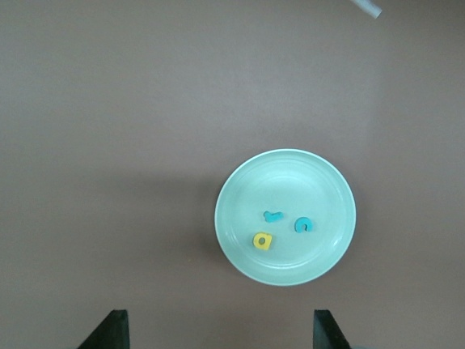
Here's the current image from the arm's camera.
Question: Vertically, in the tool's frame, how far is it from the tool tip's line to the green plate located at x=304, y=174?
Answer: Up 70 mm

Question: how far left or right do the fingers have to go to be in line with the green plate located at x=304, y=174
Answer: Right 98 mm

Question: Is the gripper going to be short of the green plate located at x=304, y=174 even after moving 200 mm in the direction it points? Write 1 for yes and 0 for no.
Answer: 1

